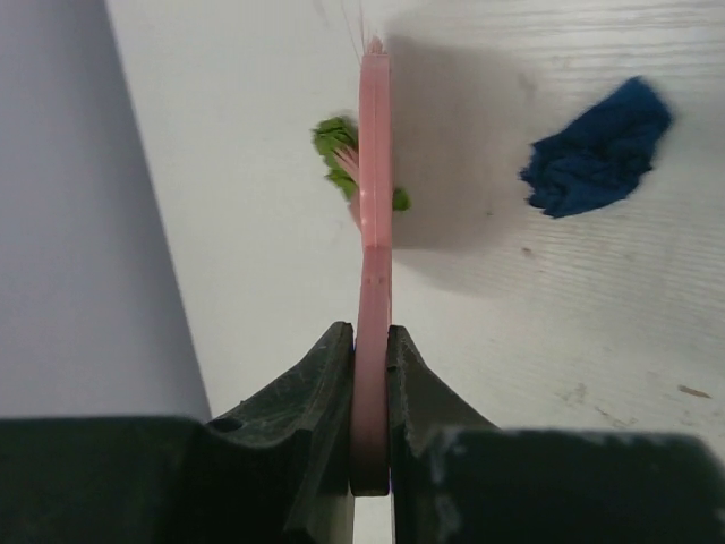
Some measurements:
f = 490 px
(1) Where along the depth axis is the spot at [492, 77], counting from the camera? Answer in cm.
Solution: Roughly 21.4 centimetres.
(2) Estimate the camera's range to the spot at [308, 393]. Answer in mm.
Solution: 90 millimetres or so.
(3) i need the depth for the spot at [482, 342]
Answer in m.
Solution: 0.273 metres, roughly.
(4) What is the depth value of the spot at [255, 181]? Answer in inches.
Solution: That's 13.2 inches.
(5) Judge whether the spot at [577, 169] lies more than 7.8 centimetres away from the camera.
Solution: Yes.
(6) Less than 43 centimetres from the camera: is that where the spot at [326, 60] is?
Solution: Yes.
